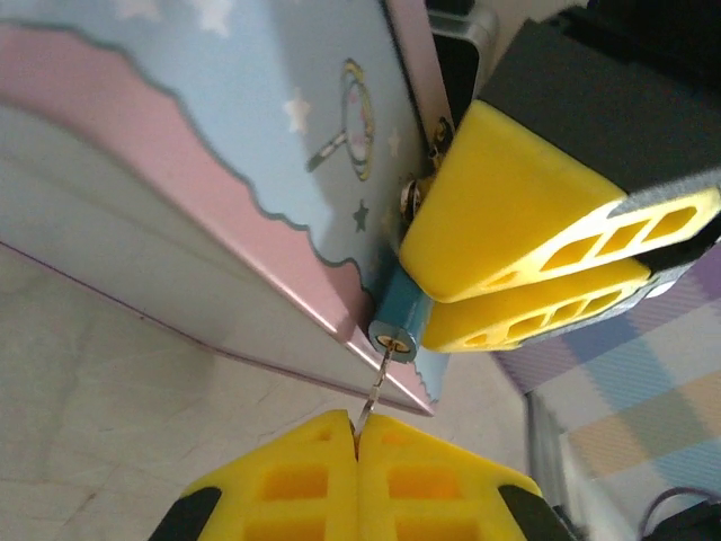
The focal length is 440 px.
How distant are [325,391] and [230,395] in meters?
0.074

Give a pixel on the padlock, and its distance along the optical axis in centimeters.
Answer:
[400,321], 9.2 centimeters

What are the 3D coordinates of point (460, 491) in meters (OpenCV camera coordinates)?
(0.016, 0.033, 0.065)

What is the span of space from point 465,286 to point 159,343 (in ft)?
0.546

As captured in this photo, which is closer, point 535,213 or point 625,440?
point 535,213

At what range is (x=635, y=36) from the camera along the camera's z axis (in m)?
0.105

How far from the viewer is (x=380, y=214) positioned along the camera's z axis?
0.317ft

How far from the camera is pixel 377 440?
0.256 feet

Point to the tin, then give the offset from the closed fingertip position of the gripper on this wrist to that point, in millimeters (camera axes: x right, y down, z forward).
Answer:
[225, 124], offset (-18, -55, -33)

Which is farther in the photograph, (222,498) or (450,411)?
(450,411)

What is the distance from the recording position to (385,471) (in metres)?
0.069

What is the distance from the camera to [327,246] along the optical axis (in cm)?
8.3

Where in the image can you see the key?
(375,389)

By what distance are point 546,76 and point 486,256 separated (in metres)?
0.041

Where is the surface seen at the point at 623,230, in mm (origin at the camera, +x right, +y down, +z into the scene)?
(54, -8, 89)

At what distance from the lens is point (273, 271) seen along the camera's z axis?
73 millimetres

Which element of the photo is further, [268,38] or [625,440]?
[625,440]

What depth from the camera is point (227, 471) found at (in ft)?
0.225

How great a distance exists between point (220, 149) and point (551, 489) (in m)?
0.551

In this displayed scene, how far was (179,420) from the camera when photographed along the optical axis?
19.2 centimetres
